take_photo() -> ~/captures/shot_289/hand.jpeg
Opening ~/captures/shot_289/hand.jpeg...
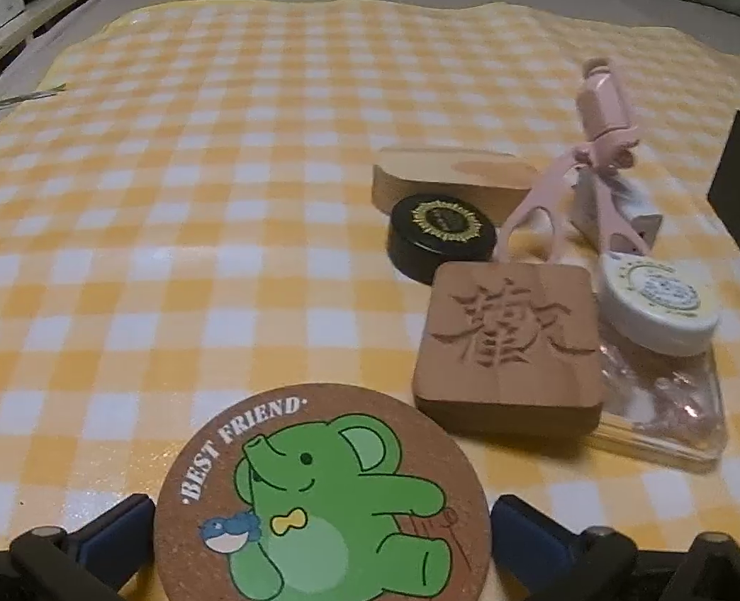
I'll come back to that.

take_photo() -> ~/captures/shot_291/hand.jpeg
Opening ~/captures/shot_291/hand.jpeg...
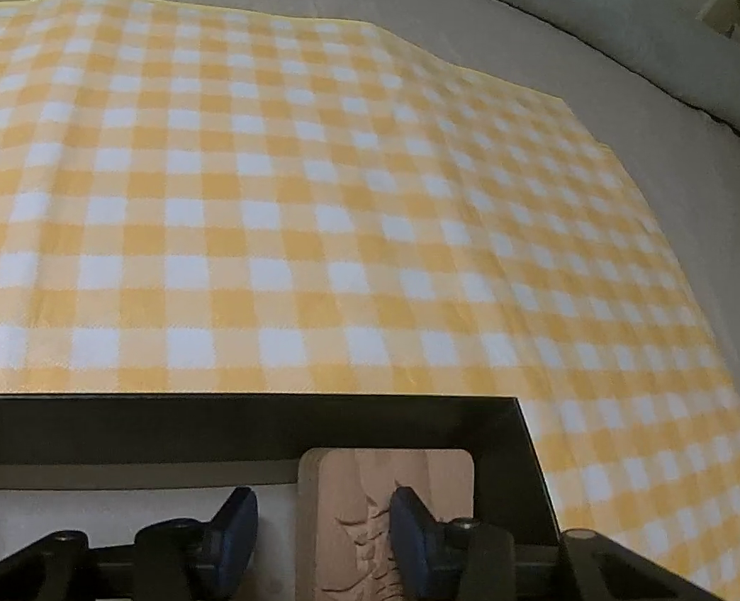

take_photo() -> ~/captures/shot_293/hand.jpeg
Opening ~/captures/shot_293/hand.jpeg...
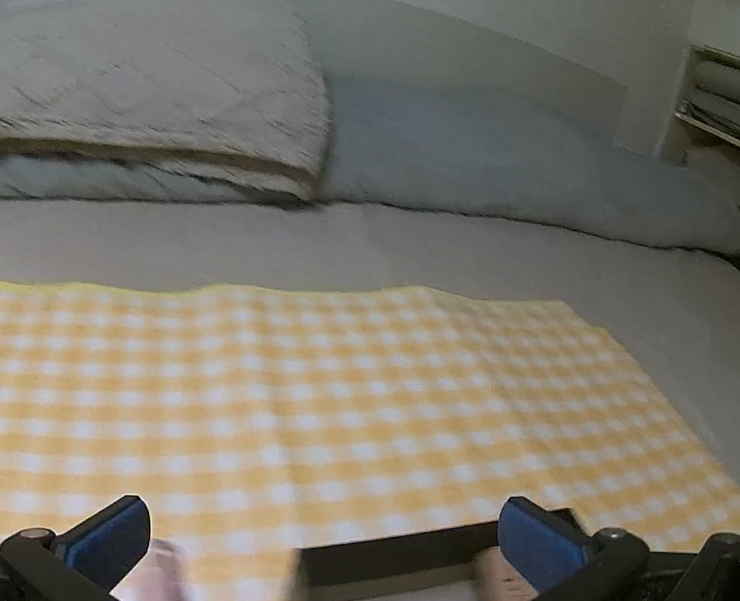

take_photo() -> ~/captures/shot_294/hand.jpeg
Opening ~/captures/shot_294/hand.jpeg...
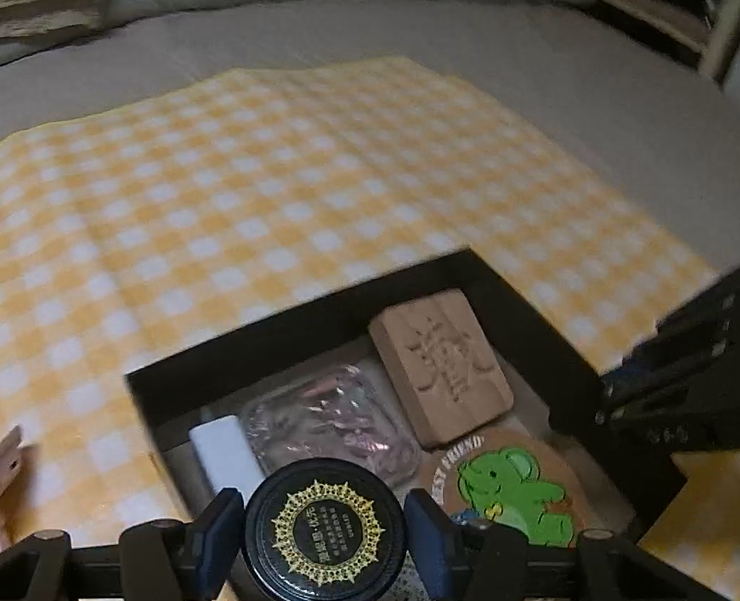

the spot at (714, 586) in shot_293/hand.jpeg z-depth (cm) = 7
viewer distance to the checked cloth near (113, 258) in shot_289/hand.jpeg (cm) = 22
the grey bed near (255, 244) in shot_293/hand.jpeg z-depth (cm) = 74
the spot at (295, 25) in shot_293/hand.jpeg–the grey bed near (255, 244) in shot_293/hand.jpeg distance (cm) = 48
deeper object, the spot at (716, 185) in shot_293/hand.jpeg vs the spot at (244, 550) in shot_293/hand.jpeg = spot at (716, 185) in shot_293/hand.jpeg
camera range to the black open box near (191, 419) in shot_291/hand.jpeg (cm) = 13
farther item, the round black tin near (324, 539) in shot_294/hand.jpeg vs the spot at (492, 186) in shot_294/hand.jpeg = spot at (492, 186) in shot_294/hand.jpeg
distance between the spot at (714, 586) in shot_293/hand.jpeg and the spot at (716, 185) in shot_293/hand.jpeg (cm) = 167
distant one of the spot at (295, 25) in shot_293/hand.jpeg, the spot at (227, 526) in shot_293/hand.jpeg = spot at (295, 25) in shot_293/hand.jpeg
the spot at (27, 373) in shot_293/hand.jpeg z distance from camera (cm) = 40
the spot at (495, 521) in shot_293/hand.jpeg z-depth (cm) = 30
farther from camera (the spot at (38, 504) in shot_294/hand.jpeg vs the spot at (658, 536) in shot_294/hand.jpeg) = spot at (658, 536) in shot_294/hand.jpeg
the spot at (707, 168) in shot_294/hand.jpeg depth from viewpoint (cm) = 68
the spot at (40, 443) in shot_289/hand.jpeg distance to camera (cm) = 15
